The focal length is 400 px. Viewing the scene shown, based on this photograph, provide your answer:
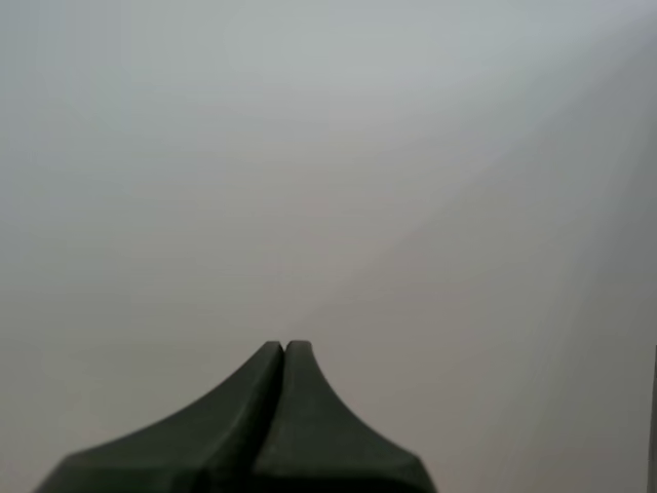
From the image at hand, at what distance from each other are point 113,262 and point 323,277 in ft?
0.74

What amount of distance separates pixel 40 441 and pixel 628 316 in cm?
68.5

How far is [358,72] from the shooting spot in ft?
1.34

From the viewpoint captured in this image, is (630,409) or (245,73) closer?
(245,73)

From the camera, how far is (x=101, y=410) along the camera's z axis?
44.1 centimetres

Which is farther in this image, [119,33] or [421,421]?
[421,421]

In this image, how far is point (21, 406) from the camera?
17.14 inches

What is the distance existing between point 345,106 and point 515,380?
1.201ft

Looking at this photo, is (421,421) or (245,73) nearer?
(245,73)

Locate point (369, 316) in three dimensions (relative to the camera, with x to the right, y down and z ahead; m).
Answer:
(0.042, 0.074, 0.443)

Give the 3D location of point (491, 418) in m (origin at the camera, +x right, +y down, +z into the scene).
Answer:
(0.190, 0.199, 0.468)

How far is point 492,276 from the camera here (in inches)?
17.43

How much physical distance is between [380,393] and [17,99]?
492mm

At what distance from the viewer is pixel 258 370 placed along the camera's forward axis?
93 mm

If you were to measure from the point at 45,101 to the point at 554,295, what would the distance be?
0.58m

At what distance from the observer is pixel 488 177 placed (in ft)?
1.41

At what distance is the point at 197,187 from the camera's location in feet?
1.37

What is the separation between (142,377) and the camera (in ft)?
1.44

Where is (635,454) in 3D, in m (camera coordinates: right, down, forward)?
(0.374, 0.250, 0.484)

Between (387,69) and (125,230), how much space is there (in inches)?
12.68

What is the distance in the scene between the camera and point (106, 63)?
0.40 m
